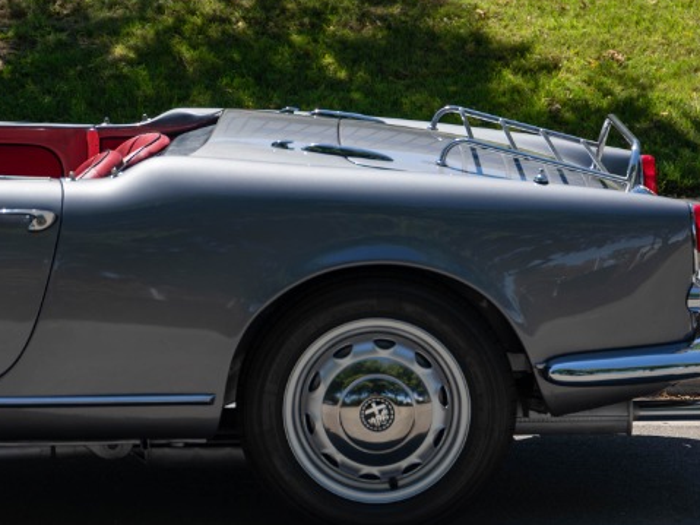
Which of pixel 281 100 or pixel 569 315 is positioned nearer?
pixel 569 315

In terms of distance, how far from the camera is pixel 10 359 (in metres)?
7.17

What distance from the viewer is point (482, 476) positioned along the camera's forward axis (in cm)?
743

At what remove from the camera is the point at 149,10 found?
19728 millimetres

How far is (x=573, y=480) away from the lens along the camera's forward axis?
8.72m

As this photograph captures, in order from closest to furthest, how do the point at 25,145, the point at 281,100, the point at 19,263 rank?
the point at 19,263 → the point at 25,145 → the point at 281,100

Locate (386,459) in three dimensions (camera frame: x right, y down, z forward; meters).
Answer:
(0.11, 0.57, 7.44)

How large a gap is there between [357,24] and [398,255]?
12593mm

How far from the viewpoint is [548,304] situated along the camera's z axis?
731 centimetres

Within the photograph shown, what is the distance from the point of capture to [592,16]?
19.9 meters

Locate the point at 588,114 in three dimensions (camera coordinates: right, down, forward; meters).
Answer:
(1.64, -1.02, 17.66)

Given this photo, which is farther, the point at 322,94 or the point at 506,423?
the point at 322,94

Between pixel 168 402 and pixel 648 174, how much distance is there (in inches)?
96.8

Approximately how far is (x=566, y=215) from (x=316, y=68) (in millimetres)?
11445

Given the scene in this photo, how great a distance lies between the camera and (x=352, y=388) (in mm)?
7383

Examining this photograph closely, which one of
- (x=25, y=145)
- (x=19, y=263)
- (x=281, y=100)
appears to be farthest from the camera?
(x=281, y=100)

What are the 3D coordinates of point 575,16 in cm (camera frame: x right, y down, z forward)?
(175, -191, 1993)

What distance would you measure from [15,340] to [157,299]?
1.35 feet

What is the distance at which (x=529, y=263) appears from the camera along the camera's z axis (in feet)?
24.0

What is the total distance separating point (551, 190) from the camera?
7.48 meters

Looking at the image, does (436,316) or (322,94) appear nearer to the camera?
(436,316)

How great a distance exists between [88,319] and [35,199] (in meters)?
0.37

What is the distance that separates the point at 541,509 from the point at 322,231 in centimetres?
143
